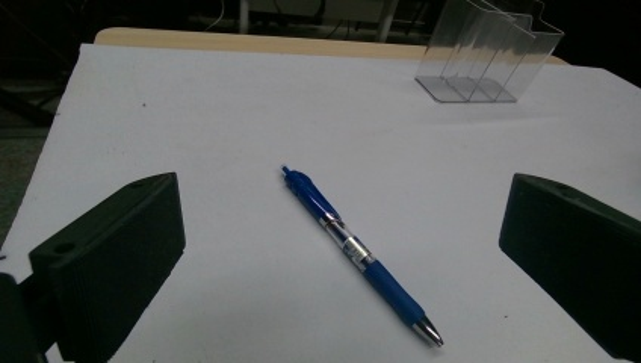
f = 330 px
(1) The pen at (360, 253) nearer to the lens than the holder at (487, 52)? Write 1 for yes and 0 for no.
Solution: 1
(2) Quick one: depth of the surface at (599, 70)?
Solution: About 569 mm from the camera.
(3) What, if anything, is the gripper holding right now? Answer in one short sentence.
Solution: The gripper is open and isn't holding anything.
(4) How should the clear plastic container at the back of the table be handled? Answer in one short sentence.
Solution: Grip it gently by its sides so the thin, rigid plastic doesn't crack.
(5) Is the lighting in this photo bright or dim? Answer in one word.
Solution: Dim
